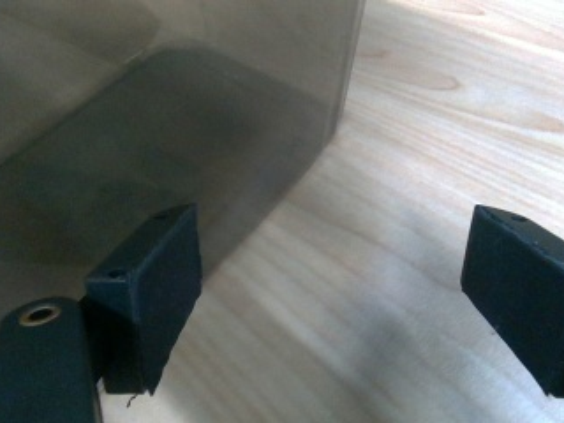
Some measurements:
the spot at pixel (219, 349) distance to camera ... 125 mm
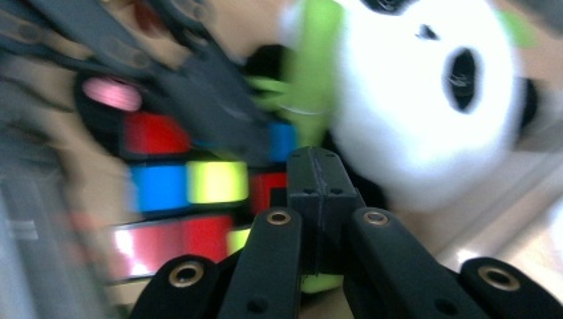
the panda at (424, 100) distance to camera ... 120 mm
